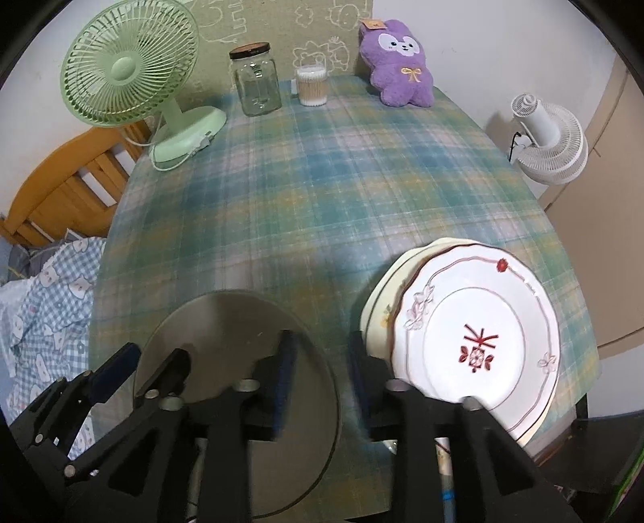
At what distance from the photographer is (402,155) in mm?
314

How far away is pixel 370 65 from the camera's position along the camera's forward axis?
355mm

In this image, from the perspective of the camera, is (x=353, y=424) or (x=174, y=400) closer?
(x=174, y=400)

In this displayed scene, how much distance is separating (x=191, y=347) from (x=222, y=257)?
145mm

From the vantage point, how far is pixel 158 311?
23.3cm

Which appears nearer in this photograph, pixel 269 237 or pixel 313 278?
pixel 313 278

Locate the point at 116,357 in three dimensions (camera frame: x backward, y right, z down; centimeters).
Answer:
(-11.4, -13.1, 5.3)

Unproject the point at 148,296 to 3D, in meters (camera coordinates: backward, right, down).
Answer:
(-0.242, -0.203, 0.024)

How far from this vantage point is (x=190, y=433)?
0.063 metres

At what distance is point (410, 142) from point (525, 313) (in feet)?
0.960

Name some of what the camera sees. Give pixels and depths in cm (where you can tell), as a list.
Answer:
- cream plate (382, 310): 18.2 cm
- red motif (479, 342): 17.8 cm
- white fan (548, 137)

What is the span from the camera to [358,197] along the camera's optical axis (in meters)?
0.282

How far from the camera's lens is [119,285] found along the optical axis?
0.250 meters

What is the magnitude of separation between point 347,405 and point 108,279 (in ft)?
1.127

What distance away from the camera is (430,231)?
25.8 cm

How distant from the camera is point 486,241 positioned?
9.82 inches

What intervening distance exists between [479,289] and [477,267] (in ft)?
0.072

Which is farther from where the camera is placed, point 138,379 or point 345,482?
point 345,482
